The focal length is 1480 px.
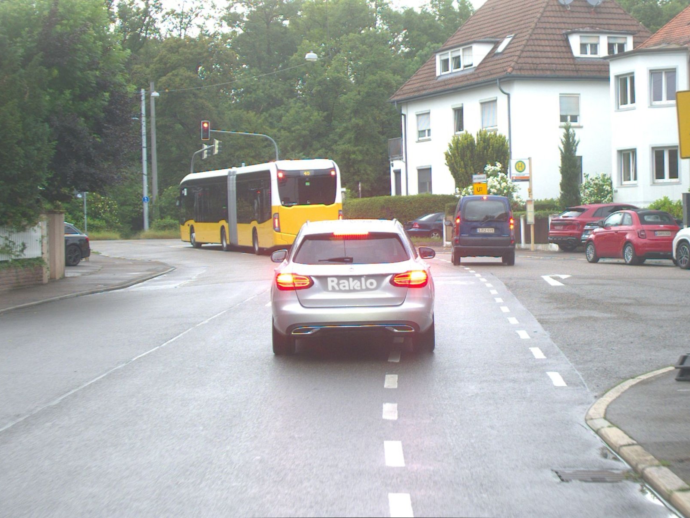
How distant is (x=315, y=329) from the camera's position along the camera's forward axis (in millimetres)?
14865

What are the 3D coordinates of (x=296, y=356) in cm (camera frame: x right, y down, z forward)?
(-49, 98, 1495)

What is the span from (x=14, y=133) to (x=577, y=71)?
4159 centimetres

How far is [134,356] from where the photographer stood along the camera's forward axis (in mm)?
16924

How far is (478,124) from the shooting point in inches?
2853

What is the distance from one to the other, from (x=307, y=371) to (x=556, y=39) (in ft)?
185

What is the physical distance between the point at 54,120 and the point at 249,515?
85.8 feet

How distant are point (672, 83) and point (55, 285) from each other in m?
35.2

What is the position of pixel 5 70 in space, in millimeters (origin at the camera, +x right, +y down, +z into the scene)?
(-7622, -4197, 33252)

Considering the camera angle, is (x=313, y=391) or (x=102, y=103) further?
(x=102, y=103)

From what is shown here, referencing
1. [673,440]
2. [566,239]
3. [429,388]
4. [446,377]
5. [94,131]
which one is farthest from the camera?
[566,239]

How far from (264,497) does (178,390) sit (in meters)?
5.11

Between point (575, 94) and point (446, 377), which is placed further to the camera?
point (575, 94)

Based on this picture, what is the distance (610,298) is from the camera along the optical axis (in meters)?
24.9

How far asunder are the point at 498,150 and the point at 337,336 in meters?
47.3

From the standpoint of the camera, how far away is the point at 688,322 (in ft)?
65.5

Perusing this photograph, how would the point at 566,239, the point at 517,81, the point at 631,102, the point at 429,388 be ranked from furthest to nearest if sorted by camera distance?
the point at 517,81 → the point at 631,102 → the point at 566,239 → the point at 429,388

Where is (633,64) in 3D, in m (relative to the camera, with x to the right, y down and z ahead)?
(11.74, -7.83, 59.95)

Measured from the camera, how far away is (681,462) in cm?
946

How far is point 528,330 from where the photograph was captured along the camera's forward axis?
62.9 ft

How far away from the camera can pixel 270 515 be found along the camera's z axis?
7.98 metres

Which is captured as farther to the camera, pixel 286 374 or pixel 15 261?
pixel 15 261

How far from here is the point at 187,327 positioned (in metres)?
21.0
